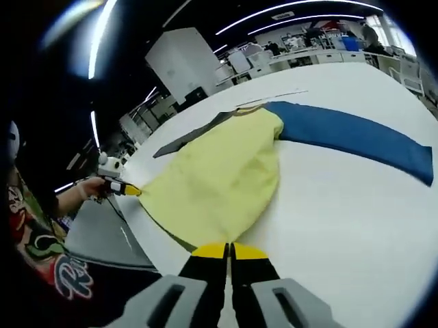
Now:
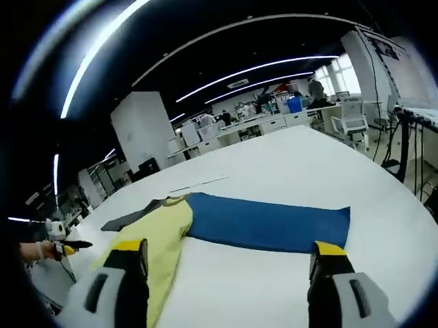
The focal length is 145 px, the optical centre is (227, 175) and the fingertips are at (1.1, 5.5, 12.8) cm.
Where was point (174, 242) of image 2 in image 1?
[268, 144]
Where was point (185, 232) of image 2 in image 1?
[278, 135]
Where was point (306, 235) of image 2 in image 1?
[405, 155]
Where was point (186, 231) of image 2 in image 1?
[279, 134]
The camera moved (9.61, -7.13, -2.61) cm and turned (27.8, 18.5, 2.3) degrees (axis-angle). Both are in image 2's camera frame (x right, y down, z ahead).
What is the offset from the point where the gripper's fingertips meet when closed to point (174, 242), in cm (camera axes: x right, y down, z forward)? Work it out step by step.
In image 1: (268, 144)
Lens distortion: too large to triangulate
Estimated depth ≈ 26.9 cm
Right of the camera ≈ -11.2 cm
Down from the camera ≈ 14.2 cm
From the fingertips = (right, down, depth) - fingertips = (-11.2, 14.2, 26.9) - (1.1, 5.5, 12.8) = (-12.3, 8.7, 14.1) cm
Between the fingers? no
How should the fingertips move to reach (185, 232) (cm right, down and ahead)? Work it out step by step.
In image 1: (278, 135)
Lens distortion: too large to triangulate
Estimated depth ≈ 29.2 cm
Right of the camera ≈ -9.2 cm
Down from the camera ≈ 12.7 cm
From the fingertips = (right, down, depth) - fingertips = (-9.2, 12.7, 29.2) - (1.1, 5.5, 12.8) = (-10.3, 7.2, 16.4) cm
Between the fingers? no
